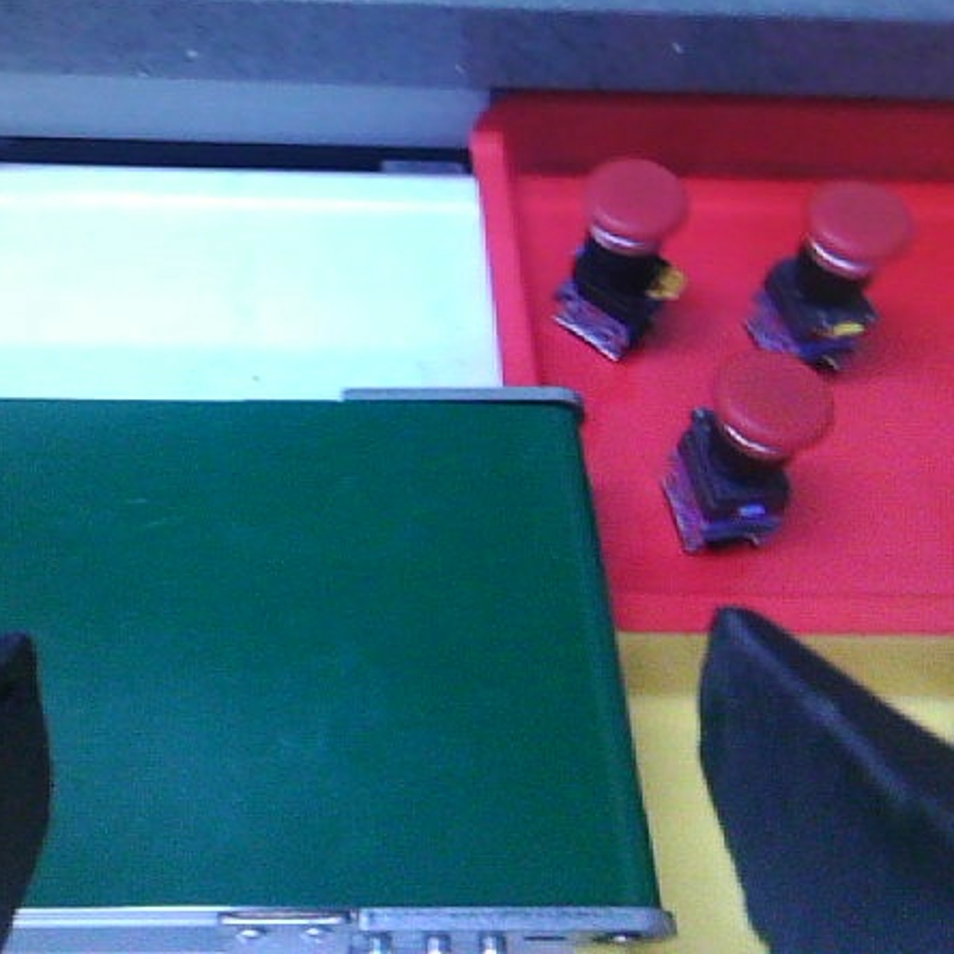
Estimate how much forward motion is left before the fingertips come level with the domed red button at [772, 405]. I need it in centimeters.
It's 22 cm.
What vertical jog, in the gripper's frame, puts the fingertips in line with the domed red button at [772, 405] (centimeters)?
Move the gripper 4 cm down.
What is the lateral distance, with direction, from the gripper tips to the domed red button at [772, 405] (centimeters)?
Roughly 12 cm to the right.
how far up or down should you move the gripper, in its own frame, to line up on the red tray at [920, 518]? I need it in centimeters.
You'd move 11 cm down.
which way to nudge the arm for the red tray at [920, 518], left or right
Right, as far as I can tell.
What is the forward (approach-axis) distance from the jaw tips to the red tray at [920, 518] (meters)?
Still 0.26 m.
